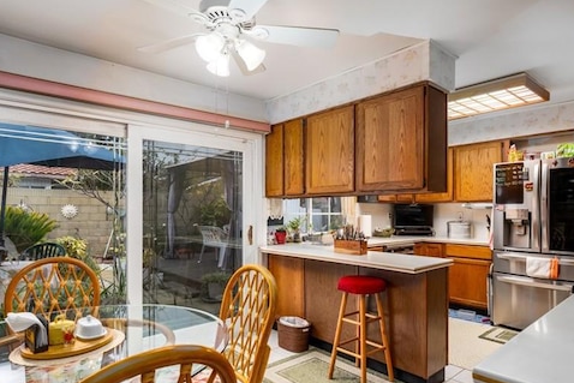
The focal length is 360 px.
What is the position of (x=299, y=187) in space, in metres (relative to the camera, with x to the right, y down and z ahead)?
(0.13, -0.03, 3.61)

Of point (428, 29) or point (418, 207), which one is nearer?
point (428, 29)

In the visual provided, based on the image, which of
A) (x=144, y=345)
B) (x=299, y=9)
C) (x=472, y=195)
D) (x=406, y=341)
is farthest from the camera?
(x=472, y=195)

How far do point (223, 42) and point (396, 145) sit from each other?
152cm

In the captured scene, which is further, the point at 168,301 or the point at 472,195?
the point at 472,195

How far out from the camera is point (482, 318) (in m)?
4.03

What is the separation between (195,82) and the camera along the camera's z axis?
3.38 m

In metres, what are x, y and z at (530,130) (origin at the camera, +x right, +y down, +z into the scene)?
(2.80, -0.70, 4.10)

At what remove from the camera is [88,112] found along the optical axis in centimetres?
283

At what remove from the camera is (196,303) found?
344cm

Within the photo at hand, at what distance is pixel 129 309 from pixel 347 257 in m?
1.67

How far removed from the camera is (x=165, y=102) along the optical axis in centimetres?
321

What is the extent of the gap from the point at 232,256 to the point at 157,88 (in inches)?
68.1

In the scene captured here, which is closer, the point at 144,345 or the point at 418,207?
the point at 144,345

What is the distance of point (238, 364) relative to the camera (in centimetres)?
192

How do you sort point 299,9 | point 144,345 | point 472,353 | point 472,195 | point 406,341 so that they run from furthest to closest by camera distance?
point 472,195, point 472,353, point 406,341, point 299,9, point 144,345

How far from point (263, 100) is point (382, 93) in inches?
59.2

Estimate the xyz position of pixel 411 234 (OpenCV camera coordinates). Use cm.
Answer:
(178, 63, 506)

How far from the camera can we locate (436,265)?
2.54 meters

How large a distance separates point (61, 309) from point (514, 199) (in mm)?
4233

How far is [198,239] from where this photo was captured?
3472 mm

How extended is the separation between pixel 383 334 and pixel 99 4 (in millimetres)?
2775

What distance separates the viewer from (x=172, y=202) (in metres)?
3.29
